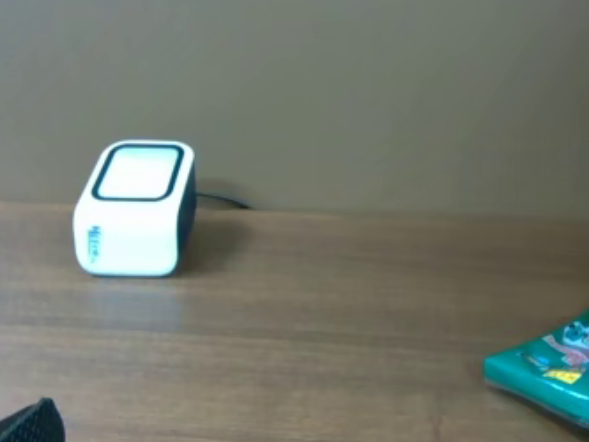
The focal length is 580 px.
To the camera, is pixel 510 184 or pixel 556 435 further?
pixel 510 184

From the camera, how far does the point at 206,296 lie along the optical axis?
19.27 inches

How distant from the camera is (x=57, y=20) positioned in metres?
0.586

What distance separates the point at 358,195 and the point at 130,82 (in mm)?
268

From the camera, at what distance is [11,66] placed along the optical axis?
2.003ft

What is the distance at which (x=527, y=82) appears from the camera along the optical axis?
1.867ft

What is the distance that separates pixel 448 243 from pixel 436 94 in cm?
15.4

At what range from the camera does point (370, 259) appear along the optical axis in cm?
54.5

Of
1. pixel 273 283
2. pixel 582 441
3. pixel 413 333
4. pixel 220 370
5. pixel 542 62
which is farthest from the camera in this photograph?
pixel 542 62

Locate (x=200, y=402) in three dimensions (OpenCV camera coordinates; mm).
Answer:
(-59, 116, 374)

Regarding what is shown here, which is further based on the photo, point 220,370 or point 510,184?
point 510,184

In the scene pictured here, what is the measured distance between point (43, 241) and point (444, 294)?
392 millimetres

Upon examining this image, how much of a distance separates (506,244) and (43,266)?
1.457 feet

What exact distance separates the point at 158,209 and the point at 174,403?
185mm

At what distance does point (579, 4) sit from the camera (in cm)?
53.3

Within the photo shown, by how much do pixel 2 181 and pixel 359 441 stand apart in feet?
1.706

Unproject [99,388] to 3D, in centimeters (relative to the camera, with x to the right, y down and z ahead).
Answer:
(-12.7, 11.0, 38.9)

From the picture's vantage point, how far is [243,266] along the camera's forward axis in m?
0.537

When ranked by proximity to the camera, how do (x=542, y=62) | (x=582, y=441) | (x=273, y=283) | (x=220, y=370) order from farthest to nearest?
(x=542, y=62), (x=273, y=283), (x=220, y=370), (x=582, y=441)

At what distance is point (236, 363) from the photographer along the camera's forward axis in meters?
0.408

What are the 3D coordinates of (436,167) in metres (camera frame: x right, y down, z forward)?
(0.155, -0.059, 0.615)

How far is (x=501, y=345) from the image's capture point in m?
0.420
